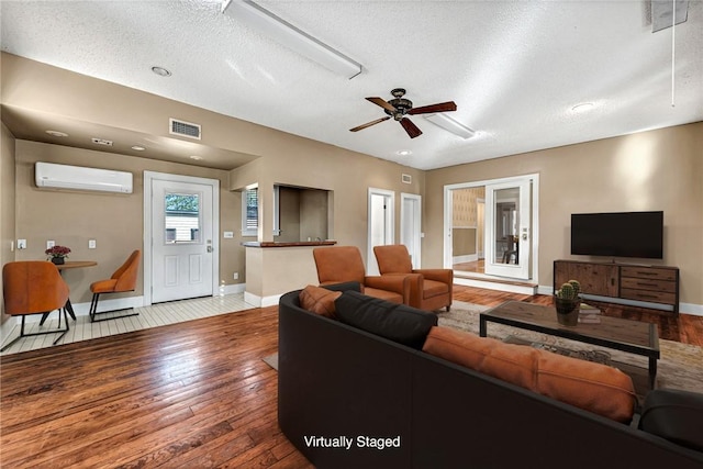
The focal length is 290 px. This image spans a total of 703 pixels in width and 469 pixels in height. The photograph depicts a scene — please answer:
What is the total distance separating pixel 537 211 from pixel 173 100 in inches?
244

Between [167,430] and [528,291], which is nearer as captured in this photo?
[167,430]

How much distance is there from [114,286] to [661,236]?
25.0ft

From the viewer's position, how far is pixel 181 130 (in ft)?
11.8

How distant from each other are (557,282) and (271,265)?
4772 millimetres

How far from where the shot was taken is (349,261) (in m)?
3.64

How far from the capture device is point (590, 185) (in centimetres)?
495

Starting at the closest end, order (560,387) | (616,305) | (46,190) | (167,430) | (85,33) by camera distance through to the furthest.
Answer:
(560,387)
(167,430)
(85,33)
(46,190)
(616,305)

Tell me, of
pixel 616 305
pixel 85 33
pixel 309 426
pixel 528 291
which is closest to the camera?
pixel 309 426

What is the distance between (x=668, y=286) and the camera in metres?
4.01

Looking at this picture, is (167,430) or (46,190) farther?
(46,190)

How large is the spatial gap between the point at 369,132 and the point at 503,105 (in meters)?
1.91

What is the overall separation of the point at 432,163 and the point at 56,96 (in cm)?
606

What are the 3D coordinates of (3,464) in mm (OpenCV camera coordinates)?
(-1795, 1186, 1488)

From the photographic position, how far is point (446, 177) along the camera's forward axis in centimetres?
694

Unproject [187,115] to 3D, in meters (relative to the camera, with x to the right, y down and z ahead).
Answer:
(-2.08, -1.50, 3.64)

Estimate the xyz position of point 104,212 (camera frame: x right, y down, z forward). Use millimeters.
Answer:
(-3533, -315, 4129)

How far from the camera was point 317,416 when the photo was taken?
1398 mm

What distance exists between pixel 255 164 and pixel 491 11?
11.8ft

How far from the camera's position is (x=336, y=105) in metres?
3.67

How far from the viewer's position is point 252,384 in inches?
88.6

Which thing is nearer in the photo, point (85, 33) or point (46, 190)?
point (85, 33)

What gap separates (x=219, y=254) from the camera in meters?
5.18
